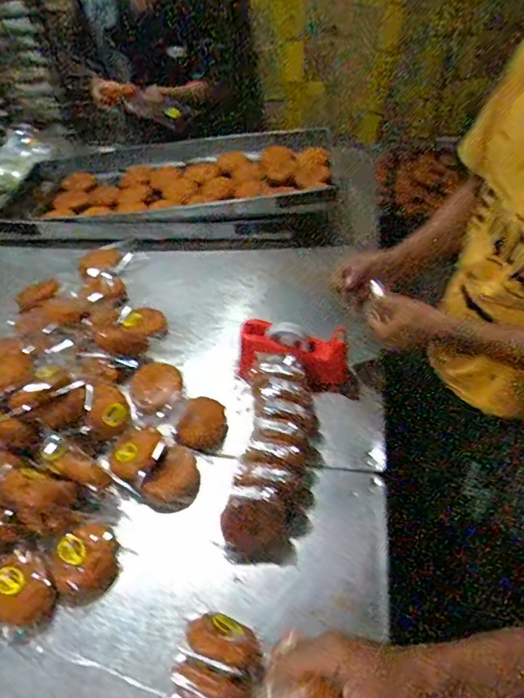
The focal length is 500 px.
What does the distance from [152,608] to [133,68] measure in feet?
4.77

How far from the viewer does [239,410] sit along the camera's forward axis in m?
0.91

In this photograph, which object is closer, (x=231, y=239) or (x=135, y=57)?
(x=231, y=239)

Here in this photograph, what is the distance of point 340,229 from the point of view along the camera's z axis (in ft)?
3.99

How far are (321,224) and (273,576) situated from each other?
809 mm

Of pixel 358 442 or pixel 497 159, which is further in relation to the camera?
pixel 358 442

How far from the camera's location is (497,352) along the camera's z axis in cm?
82.7

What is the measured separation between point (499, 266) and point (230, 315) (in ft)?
1.82

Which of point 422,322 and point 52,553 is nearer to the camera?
point 52,553

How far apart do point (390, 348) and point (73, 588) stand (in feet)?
2.17

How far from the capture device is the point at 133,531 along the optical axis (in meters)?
0.75

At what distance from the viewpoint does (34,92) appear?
222.6 centimetres

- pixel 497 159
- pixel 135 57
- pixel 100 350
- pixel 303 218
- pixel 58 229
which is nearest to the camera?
pixel 497 159

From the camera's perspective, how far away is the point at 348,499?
0.79m

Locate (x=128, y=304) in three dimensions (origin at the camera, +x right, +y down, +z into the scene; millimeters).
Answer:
(-295, -99, 1108)

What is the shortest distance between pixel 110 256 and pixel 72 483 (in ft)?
2.13

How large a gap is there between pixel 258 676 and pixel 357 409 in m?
0.46

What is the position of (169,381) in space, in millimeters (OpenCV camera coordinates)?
(-173, 61, 936)

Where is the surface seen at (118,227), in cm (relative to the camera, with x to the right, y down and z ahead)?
(-38.1, -32.4, 133.0)

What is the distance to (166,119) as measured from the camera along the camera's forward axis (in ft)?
4.87

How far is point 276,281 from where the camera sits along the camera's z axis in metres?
1.17

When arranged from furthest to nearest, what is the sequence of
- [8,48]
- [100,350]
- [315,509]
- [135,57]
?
1. [8,48]
2. [135,57]
3. [100,350]
4. [315,509]

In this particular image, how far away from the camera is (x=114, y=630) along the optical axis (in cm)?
66.4
